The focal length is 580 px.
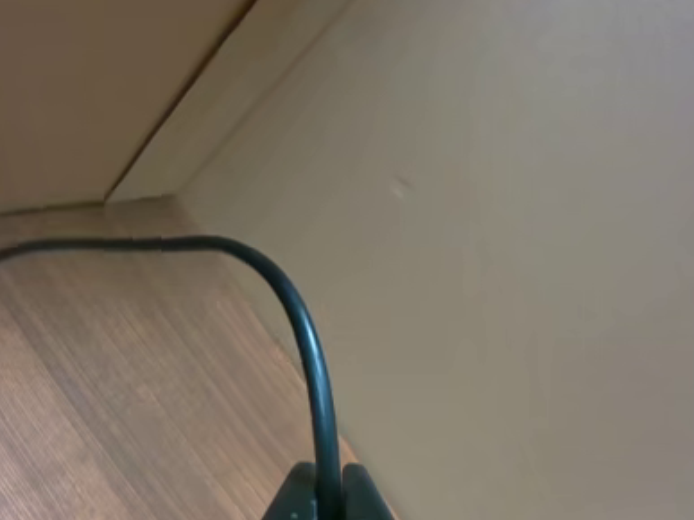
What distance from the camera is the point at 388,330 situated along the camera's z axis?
63.8 cm

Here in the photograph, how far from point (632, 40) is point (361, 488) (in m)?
0.523

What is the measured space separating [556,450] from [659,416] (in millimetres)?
102

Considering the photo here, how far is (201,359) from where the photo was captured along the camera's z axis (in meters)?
0.591

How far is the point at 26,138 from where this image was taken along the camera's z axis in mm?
468

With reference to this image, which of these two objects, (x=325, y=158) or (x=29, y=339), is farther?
(x=325, y=158)

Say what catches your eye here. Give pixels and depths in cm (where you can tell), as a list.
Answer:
- beige wall (621, 230): 52.3 cm
- black cable (298, 327)

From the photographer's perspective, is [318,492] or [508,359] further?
[508,359]

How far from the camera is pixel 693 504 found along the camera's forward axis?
53.4 centimetres

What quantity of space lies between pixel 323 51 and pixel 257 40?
0.078m

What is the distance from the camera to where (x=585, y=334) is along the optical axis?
0.550m

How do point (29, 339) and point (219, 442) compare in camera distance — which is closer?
point (29, 339)

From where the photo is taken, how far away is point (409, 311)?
0.622 metres

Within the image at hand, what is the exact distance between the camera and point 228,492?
51.5 centimetres

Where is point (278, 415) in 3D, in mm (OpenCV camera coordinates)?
(-74, 168, 621)

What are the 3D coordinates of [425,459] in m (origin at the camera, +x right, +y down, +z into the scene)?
(0.088, 0.225, 0.645)

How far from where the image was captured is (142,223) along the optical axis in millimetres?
651

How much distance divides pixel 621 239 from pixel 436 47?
24.6cm
